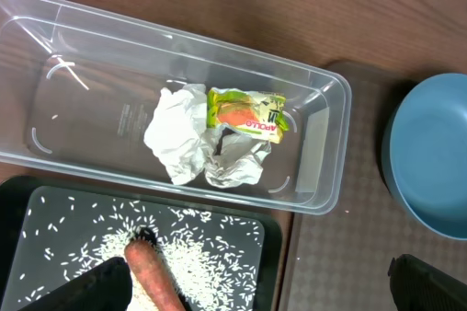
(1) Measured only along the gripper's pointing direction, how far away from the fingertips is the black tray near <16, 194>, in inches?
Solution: 7.0 inches
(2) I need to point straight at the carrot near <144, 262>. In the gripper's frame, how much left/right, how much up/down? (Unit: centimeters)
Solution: left by 11.1 centimeters, down by 14.1 centimeters
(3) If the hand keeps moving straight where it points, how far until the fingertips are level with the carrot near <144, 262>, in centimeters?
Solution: 15.0 centimeters
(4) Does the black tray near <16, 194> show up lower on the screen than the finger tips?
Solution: no
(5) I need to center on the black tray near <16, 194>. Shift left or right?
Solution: left
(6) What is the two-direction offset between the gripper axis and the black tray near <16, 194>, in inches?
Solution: left by 9.4 inches, down by 3.2 inches
